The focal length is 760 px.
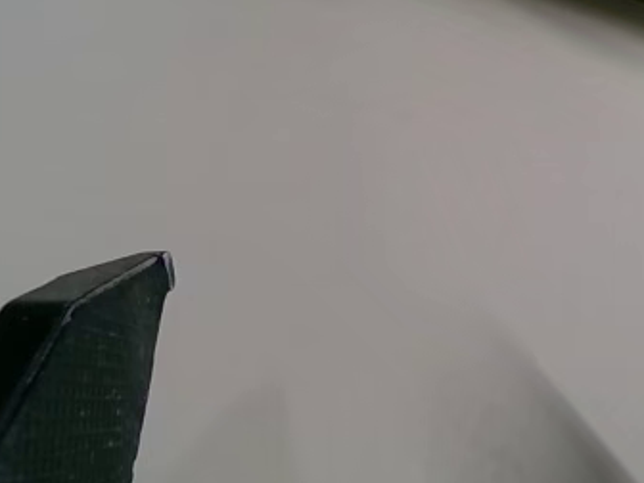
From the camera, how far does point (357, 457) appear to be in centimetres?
11.3

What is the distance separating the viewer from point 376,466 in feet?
0.37

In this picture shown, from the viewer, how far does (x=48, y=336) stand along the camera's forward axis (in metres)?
0.07

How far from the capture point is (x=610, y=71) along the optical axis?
0.24m

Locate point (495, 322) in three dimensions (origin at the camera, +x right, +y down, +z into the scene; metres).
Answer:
(0.032, 0.015, 0.138)

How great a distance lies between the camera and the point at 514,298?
14.4 cm

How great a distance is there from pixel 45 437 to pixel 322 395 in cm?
5.8

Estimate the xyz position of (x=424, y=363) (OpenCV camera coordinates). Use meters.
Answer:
(0.018, 0.021, 0.129)

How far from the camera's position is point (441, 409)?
121 millimetres

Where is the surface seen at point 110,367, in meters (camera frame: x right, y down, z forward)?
(-0.023, 0.013, 0.084)

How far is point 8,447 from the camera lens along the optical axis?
2.53 inches

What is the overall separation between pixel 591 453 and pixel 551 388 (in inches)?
0.55

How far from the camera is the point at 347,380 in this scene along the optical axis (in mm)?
125

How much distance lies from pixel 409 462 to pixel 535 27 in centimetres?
20.9

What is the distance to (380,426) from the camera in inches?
4.65

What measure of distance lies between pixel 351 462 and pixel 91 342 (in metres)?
0.05

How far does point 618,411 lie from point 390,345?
4.0 cm
